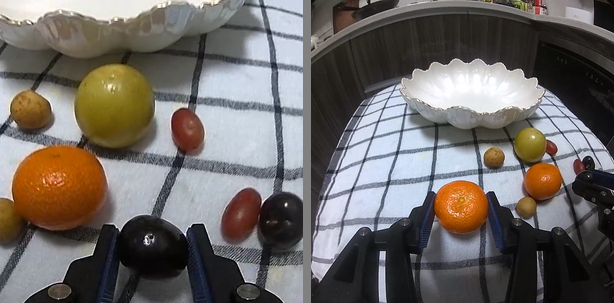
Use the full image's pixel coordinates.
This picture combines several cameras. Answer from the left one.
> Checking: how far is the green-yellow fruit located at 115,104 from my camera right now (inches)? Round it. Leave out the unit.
6
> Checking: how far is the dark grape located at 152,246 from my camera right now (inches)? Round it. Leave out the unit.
4
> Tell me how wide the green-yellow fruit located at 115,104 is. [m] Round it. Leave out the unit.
0.05
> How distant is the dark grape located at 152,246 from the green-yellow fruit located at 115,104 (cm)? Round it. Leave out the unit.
8
